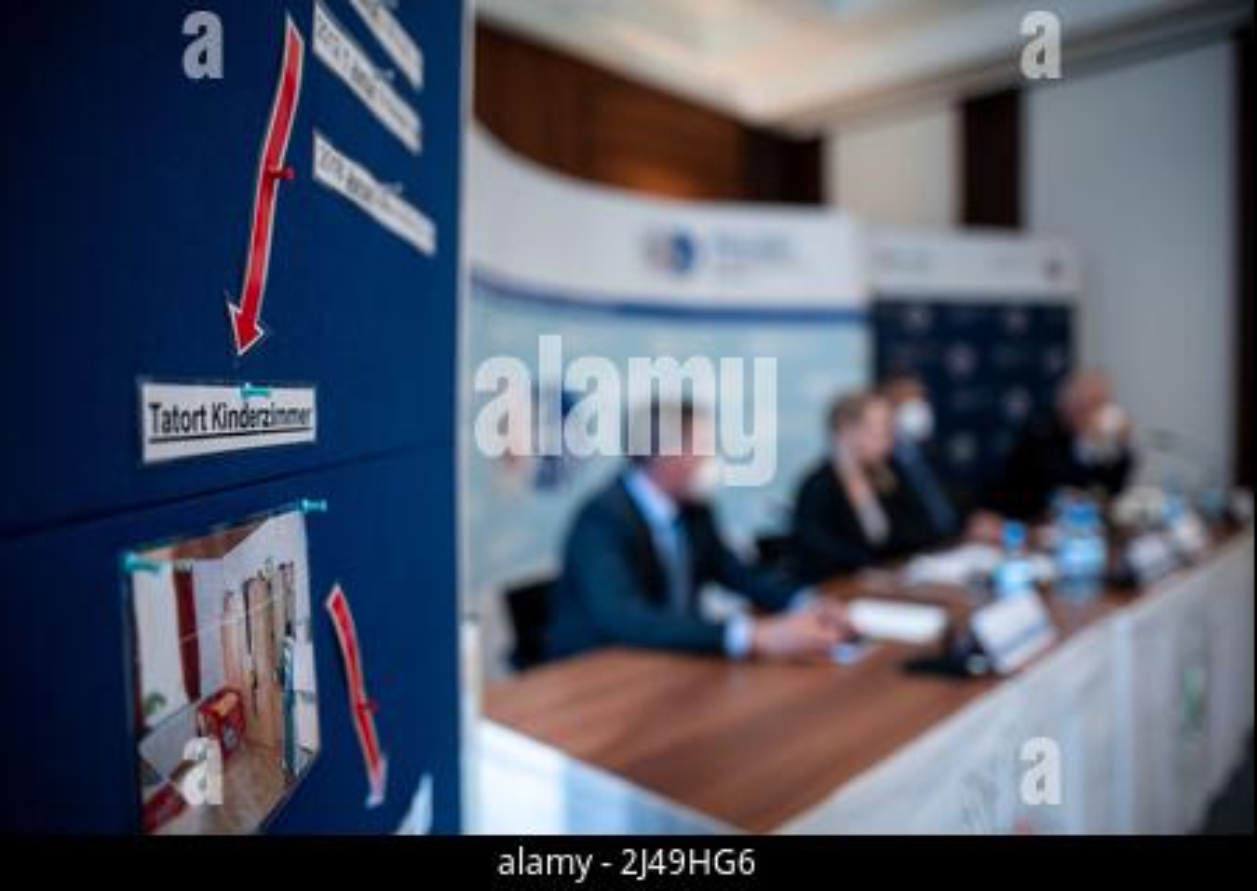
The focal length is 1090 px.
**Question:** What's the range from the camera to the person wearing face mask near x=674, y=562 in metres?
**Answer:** 2.83 m.

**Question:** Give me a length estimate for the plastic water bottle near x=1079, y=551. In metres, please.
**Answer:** 0.29 m.

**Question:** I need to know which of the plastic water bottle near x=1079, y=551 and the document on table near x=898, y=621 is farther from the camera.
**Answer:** The plastic water bottle.

